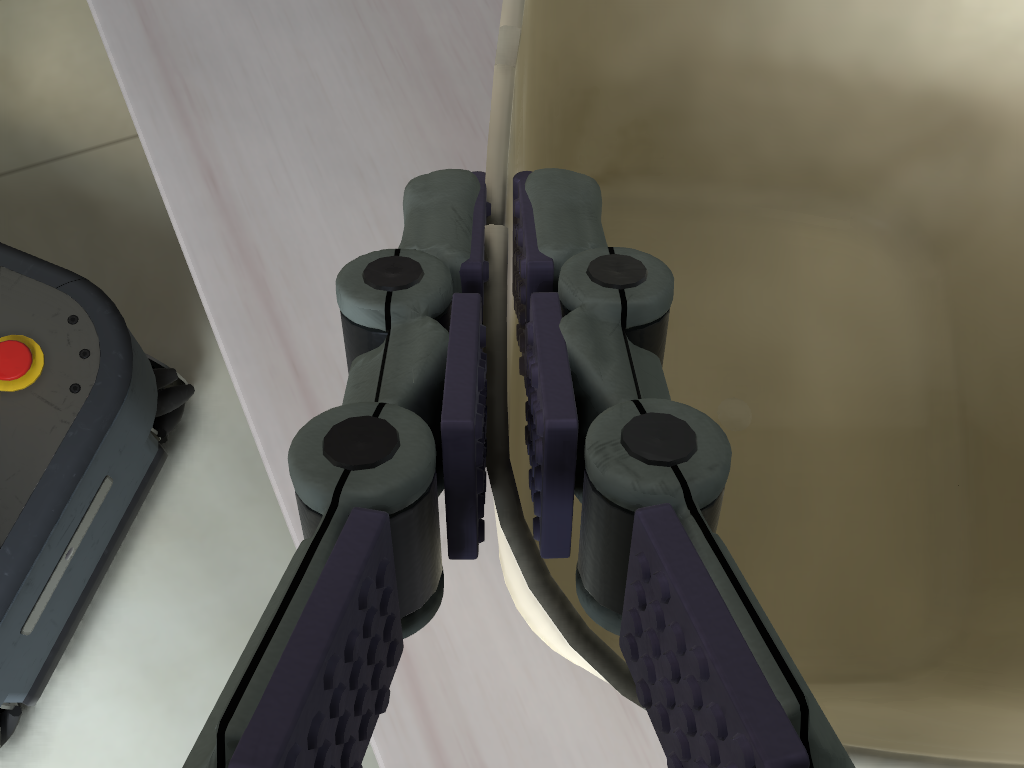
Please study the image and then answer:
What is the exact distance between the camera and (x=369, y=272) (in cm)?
12.0

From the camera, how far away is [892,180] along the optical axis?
273 mm

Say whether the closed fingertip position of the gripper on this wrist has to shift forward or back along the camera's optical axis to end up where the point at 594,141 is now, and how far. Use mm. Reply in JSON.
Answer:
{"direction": "forward", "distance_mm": 122}

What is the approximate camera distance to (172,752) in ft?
2.947

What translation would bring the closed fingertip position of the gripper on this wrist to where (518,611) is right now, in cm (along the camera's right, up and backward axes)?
(0.3, -7.3, -10.4)

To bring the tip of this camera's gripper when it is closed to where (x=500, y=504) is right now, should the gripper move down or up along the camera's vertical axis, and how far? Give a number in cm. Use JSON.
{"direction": "down", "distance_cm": 2.9}

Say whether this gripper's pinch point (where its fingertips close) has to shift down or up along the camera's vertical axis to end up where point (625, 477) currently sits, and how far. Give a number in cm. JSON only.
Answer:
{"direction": "down", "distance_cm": 2.3}

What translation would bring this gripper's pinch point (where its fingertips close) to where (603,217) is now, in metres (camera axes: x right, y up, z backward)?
(0.028, 0.036, -0.140)

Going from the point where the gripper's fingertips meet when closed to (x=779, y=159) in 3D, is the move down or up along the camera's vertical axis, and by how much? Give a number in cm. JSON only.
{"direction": "up", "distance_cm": 5.1}

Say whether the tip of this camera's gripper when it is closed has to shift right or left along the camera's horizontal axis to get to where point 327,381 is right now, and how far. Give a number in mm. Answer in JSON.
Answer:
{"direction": "left", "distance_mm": 49}

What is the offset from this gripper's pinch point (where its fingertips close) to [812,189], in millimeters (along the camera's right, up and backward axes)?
(91, 44, -142)

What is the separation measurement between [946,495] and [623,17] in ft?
0.509

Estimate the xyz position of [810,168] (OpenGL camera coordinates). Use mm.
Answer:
(87, 63, -274)

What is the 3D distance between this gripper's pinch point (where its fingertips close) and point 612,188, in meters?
0.150

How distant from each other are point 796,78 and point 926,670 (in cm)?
15.5

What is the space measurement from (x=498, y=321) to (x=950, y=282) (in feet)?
0.645

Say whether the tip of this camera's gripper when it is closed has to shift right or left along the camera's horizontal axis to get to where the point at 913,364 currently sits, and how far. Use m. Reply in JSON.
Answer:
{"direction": "right", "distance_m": 0.118}

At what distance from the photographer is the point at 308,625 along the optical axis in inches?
3.12

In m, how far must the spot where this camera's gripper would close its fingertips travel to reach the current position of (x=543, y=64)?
0.092

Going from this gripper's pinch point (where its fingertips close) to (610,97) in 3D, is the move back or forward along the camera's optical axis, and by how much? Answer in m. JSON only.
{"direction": "forward", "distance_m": 0.107}
